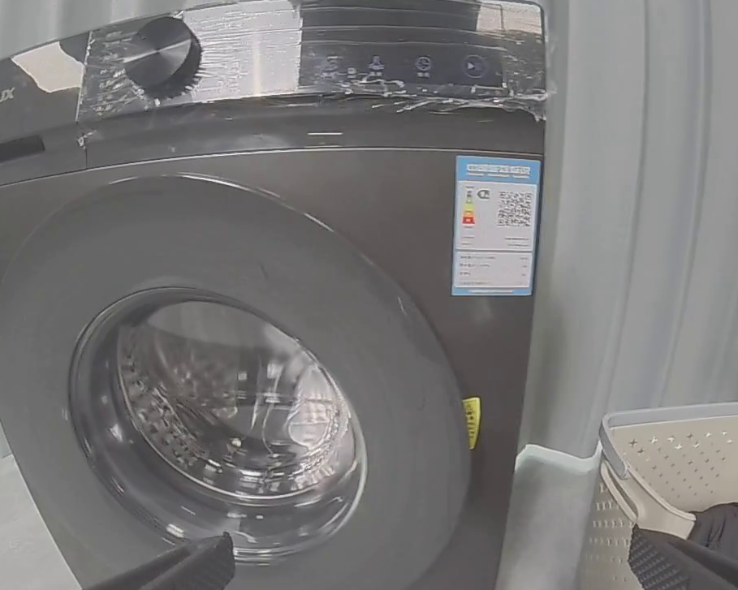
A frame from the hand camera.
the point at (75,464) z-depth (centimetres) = 37.7
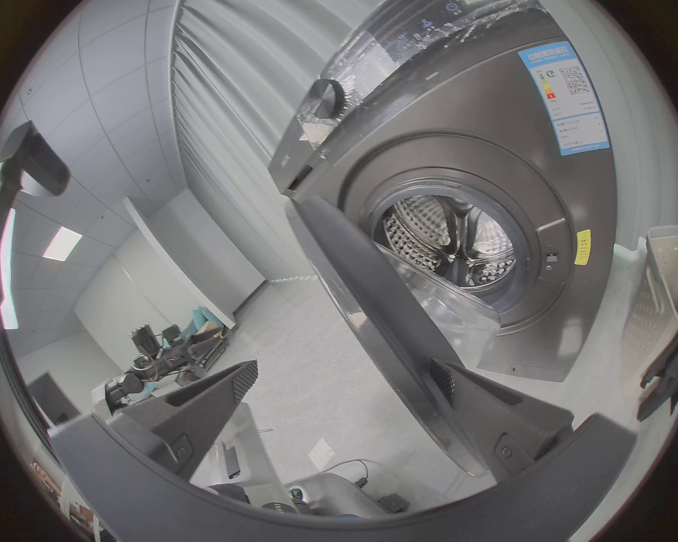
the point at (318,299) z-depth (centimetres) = 166.6
